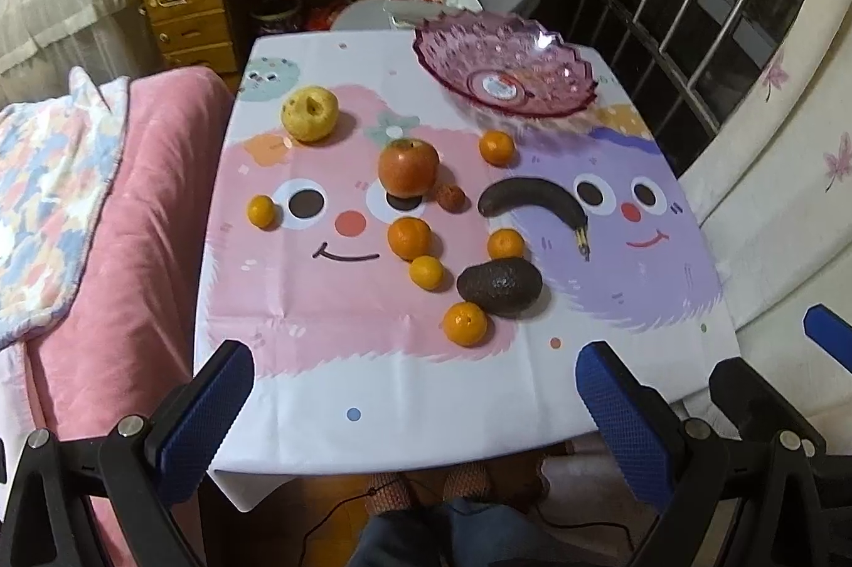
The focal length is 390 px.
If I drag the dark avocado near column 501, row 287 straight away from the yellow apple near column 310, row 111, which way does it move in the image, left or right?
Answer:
right
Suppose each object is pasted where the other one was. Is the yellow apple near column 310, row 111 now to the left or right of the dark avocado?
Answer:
right
